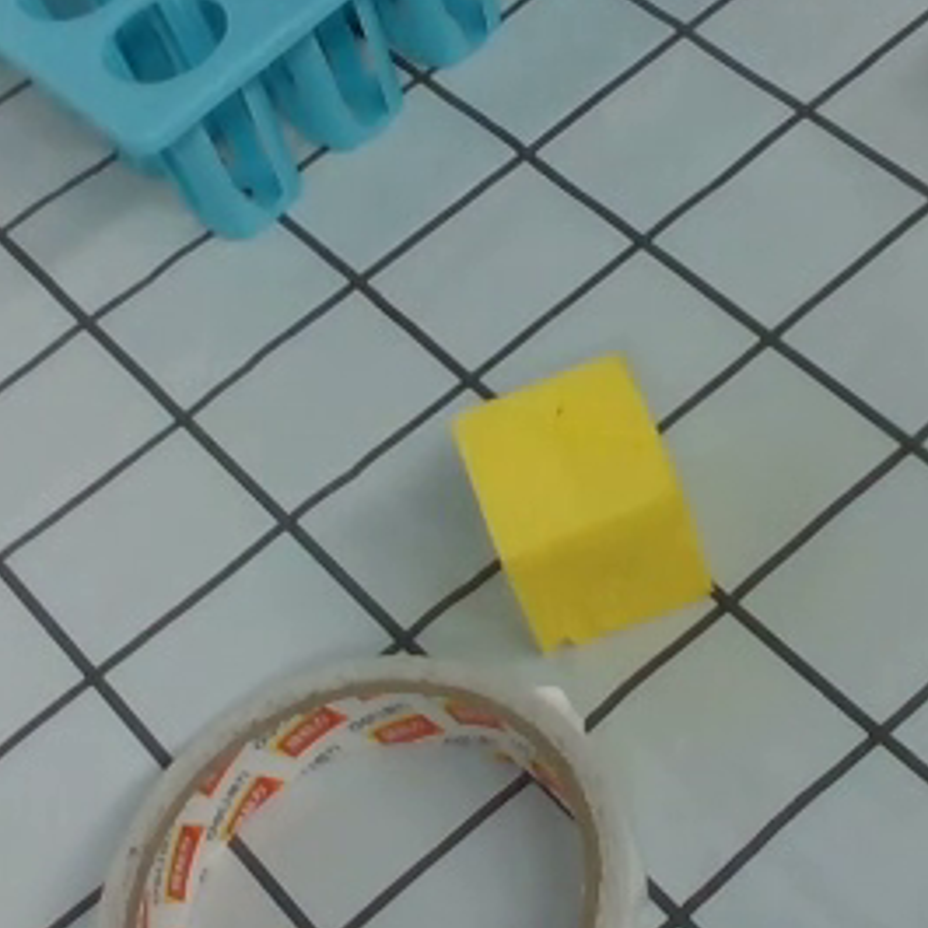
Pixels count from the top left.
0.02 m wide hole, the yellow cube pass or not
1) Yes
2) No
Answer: 2
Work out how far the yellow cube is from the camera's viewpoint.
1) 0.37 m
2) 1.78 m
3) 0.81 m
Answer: 1
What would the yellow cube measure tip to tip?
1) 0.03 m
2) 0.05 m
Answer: 2
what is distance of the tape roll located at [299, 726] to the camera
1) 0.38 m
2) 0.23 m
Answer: 1
